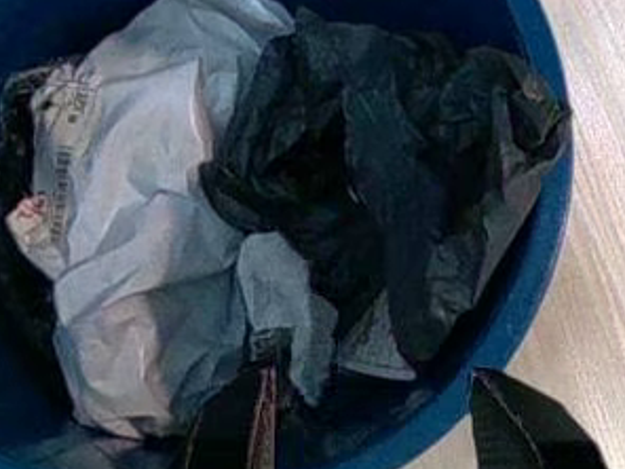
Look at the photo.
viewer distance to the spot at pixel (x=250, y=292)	41.5cm
